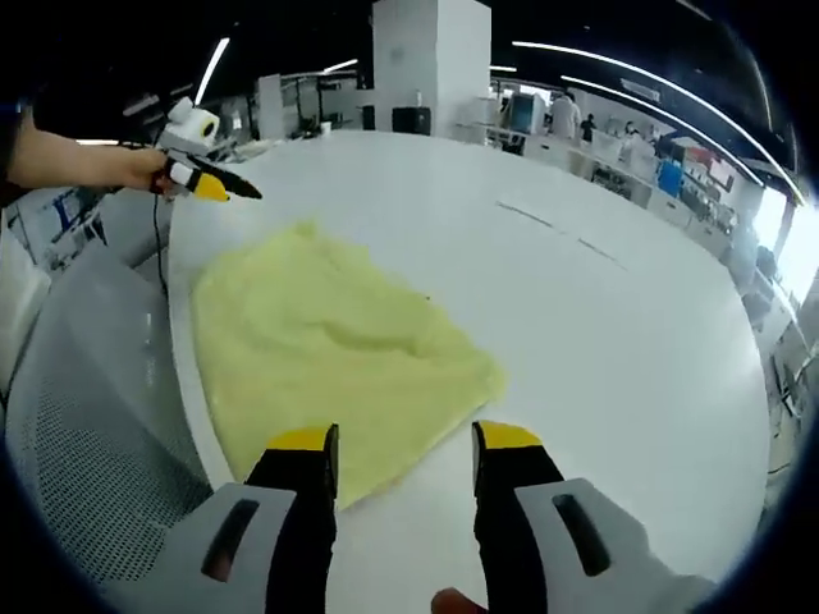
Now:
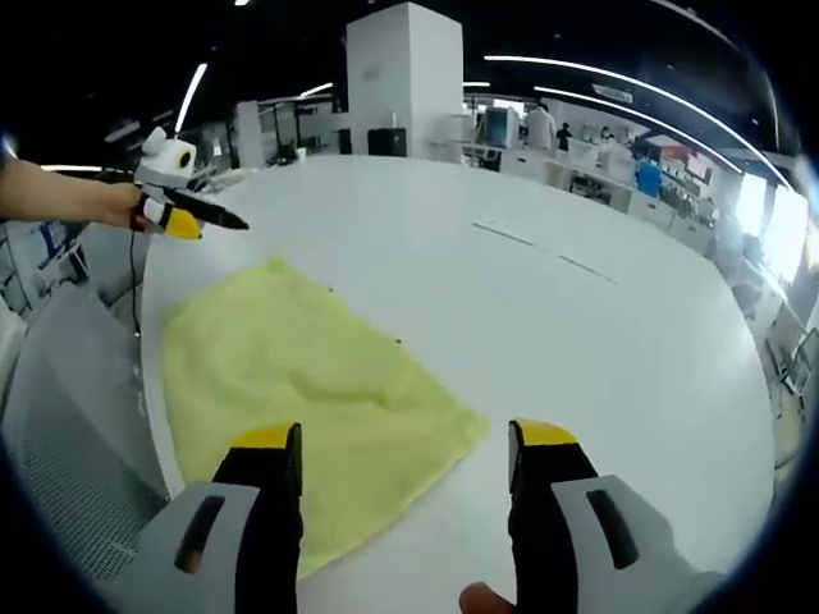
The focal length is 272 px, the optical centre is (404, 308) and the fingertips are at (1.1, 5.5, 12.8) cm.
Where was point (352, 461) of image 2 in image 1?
[383, 401]
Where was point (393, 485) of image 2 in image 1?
[421, 424]
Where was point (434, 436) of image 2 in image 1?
[459, 383]
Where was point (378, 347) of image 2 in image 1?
[407, 303]
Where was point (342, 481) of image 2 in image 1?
[373, 420]
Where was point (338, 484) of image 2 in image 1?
[369, 423]
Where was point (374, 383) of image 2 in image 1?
[404, 333]
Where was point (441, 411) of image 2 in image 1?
[466, 360]
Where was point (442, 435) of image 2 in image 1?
[466, 382]
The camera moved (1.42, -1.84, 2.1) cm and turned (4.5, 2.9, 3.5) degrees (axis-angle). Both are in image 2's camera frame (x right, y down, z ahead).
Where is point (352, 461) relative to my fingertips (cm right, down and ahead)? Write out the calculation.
Match in image 1: (383, 401)
Lens distortion: too large to triangulate
Depth by eye ≈ 15.4 cm
Right of the camera ≈ -3.3 cm
Down from the camera ≈ 9.9 cm
Offset = (right, down, depth) - fingertips = (-3.3, 9.9, 15.4) - (1.1, 5.5, 12.8) = (-4.4, 4.4, 2.6) cm
Between the fingers? no
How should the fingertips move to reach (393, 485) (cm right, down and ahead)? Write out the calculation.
Match in image 1: (421, 424)
Lens distortion: too large to triangulate
Depth by eye ≈ 14.1 cm
Right of the camera ≈ -0.6 cm
Down from the camera ≈ 10.9 cm
Offset = (right, down, depth) - fingertips = (-0.6, 10.9, 14.1) - (1.1, 5.5, 12.8) = (-1.7, 5.4, 1.3) cm
Between the fingers? no
